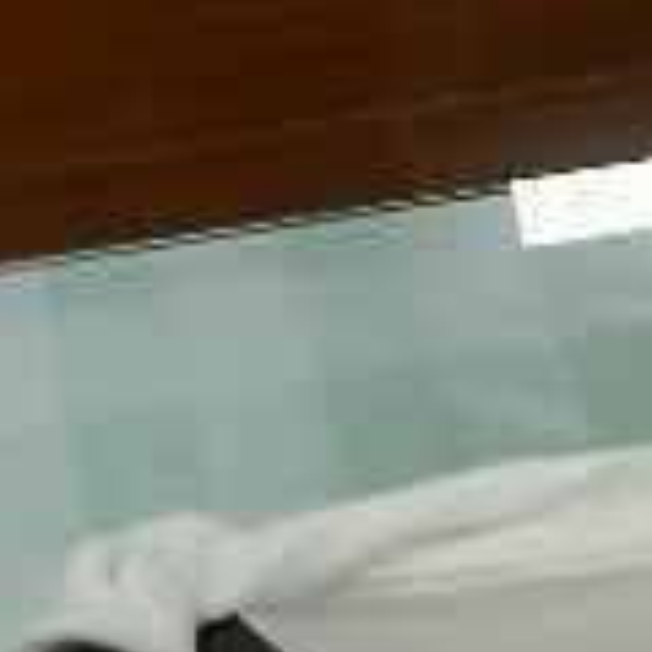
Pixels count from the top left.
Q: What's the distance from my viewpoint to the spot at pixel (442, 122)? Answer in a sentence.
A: The spot at pixel (442, 122) is at a depth of 45.1 cm.
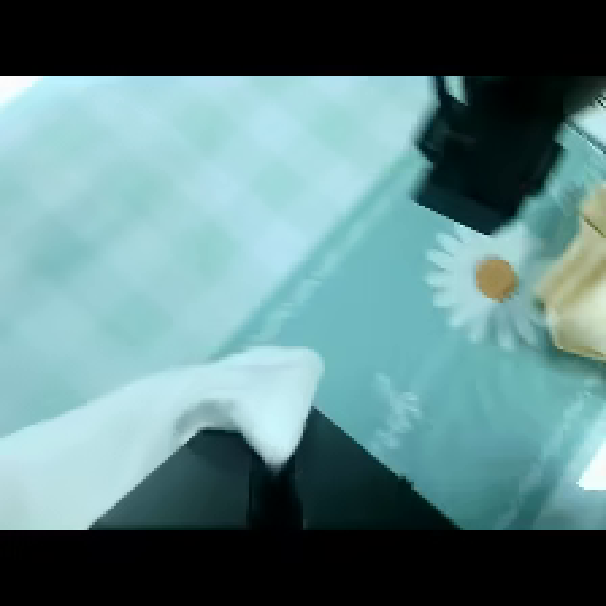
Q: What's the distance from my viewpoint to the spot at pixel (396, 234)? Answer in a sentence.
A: The spot at pixel (396, 234) is at a depth of 53.5 cm.
